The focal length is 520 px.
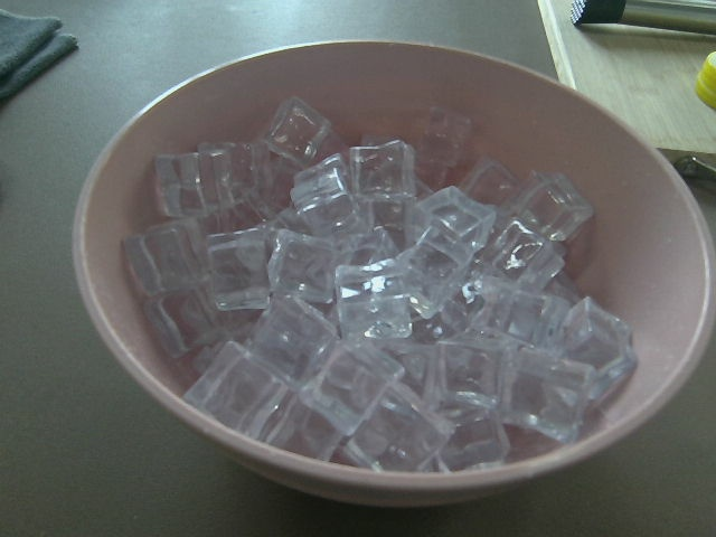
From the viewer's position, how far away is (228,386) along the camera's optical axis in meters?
0.153

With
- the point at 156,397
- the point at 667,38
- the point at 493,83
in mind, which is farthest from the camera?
the point at 667,38

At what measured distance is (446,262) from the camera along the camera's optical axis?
196 millimetres

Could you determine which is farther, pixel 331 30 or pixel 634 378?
pixel 331 30

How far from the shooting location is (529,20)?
48.5 cm

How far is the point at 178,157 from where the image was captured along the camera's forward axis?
0.202 metres

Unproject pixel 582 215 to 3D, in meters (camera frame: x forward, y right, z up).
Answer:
(0.213, 0.091, 0.023)

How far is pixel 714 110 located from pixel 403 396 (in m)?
0.354

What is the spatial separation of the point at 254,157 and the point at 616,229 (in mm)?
151

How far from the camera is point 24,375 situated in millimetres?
230

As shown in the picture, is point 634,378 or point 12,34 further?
point 12,34

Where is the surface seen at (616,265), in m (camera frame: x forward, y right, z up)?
(0.202, 0.100, 0.002)

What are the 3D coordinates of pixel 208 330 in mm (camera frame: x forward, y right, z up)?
(188, -54, -21)

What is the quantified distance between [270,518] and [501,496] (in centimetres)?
9.0

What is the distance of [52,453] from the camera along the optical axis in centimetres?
20.9

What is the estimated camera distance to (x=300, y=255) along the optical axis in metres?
0.193

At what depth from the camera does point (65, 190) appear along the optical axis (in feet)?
1.011

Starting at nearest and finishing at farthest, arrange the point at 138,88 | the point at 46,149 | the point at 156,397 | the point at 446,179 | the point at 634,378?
the point at 156,397, the point at 634,378, the point at 446,179, the point at 46,149, the point at 138,88

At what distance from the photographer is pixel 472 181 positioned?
0.239 m

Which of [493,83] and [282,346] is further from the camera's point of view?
[493,83]

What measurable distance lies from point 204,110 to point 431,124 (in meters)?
0.101

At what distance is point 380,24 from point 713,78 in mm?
266

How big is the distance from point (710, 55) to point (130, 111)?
42.0cm
